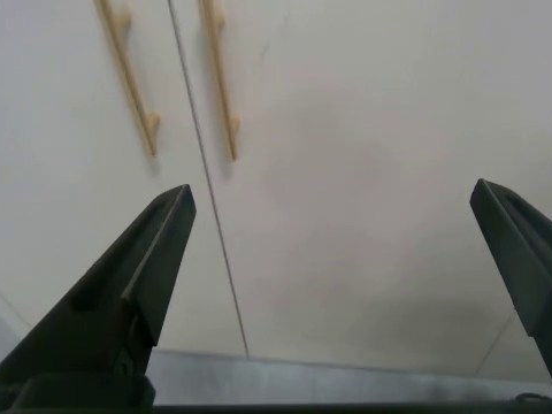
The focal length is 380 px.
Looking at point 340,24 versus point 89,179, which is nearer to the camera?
point 340,24

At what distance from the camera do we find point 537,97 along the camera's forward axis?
28.4cm

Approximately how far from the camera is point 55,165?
1.364 feet

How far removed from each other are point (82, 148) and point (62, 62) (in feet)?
0.301

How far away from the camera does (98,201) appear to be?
1.465ft

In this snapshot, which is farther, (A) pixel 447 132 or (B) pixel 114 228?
(B) pixel 114 228

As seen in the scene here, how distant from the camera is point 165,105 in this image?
345mm

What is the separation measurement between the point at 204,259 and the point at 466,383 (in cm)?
59.2

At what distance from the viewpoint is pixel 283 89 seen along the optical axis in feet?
1.035

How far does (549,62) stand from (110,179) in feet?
1.390

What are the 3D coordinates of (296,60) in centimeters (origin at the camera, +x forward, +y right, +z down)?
(29.7, 1.6, -11.7)

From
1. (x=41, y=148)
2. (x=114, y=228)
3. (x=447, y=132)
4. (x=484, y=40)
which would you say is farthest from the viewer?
(x=114, y=228)

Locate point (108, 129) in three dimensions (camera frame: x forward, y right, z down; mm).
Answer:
(373, -161, -75)

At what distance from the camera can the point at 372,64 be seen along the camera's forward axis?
289 mm

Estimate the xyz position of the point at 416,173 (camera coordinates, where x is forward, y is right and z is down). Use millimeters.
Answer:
(351, 136, -33)

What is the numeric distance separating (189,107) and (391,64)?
179 mm

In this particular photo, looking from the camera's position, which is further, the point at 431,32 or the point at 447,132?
the point at 447,132

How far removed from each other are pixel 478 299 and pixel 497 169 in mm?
213

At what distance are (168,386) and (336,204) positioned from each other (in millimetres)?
600

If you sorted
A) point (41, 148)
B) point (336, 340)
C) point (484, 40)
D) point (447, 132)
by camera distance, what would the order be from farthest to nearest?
point (336, 340) → point (41, 148) → point (447, 132) → point (484, 40)

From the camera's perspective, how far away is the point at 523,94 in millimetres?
284

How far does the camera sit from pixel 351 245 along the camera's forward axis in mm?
433

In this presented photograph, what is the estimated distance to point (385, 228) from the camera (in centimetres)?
40.6
